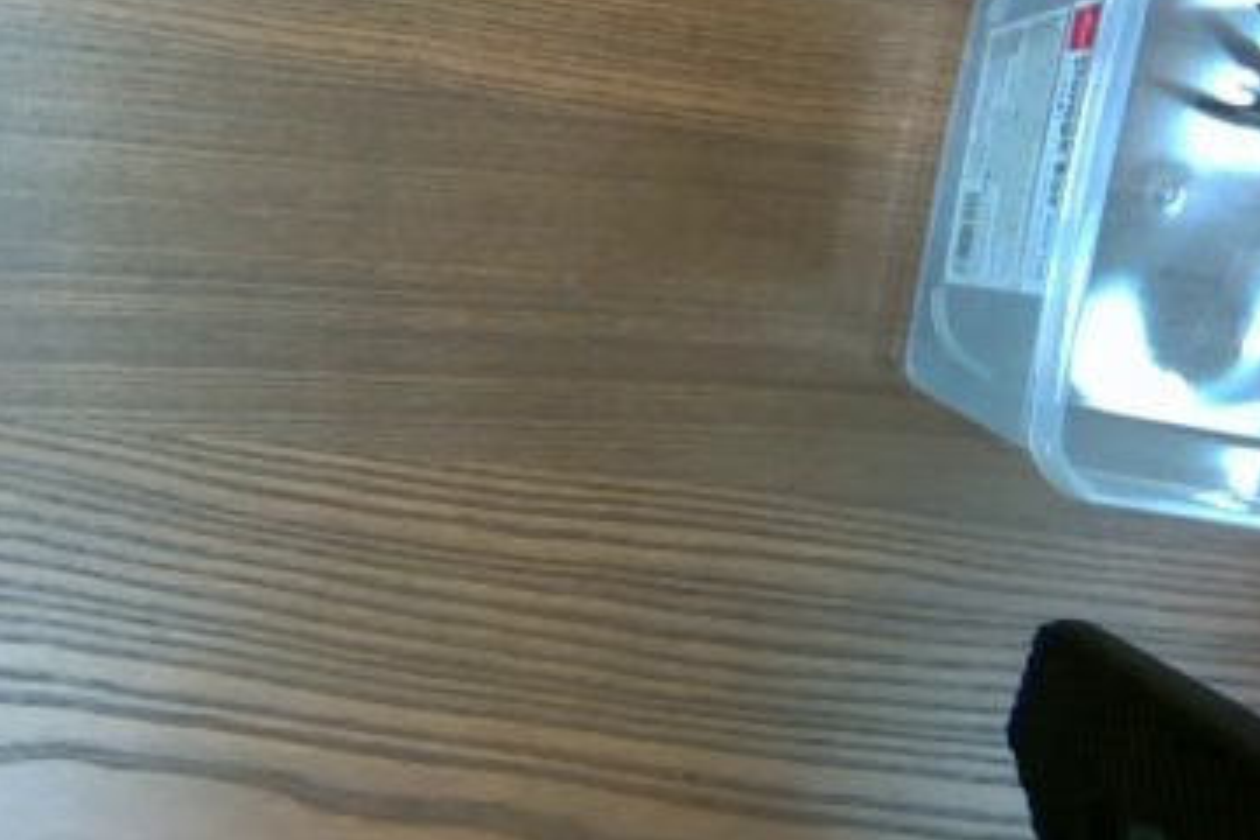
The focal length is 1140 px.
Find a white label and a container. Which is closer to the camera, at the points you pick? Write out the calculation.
White label: at (1034, 75), depth ~ 32.8 cm
Container: at (1205, 320), depth ~ 39.9 cm
Compare the depths: 32.8 < 39.9
Closer to the camera: white label
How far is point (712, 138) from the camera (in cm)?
37.2
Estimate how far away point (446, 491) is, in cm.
37.3
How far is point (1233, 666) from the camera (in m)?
0.413
